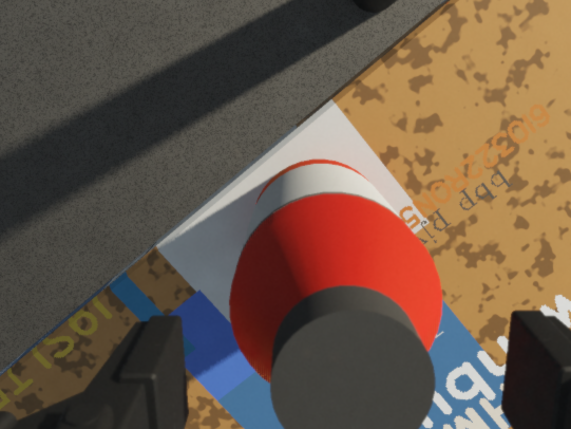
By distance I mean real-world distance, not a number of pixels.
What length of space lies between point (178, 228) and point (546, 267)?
5.91 inches

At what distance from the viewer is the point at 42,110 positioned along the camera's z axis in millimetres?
1043

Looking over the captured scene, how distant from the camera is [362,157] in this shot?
0.715 ft

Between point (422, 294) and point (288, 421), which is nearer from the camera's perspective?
point (288, 421)

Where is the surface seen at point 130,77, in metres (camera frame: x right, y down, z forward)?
(-0.281, -0.248, 1.029)

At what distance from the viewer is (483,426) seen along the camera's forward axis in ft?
0.796

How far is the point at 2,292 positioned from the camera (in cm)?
112.0

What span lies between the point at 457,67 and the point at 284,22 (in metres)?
0.848

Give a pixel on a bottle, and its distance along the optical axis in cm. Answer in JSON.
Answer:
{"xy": [337, 312], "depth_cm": 9.8}

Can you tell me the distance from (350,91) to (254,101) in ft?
2.766

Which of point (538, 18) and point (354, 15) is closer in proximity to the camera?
point (538, 18)

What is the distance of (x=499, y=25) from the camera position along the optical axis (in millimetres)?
207

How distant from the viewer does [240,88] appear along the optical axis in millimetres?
1031

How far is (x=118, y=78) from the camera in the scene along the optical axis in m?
1.030

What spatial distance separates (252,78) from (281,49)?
0.073m

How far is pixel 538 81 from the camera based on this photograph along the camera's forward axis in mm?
211

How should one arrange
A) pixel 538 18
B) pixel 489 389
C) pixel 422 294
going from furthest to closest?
pixel 489 389, pixel 538 18, pixel 422 294

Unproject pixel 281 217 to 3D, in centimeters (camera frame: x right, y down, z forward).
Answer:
(-0.1, 0.1, 13.5)
